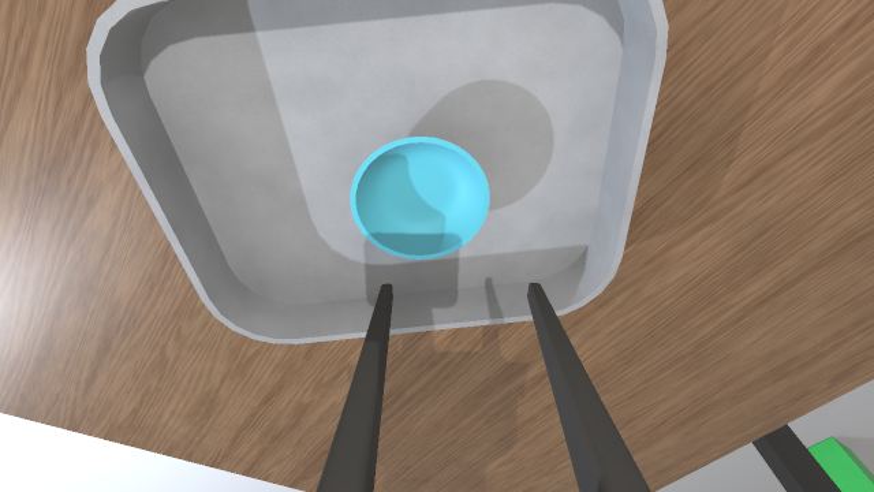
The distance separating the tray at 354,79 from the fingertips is 5.0in.
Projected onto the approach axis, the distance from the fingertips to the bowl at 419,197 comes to 4.2in.
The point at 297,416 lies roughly 11.5in from the fingertips.
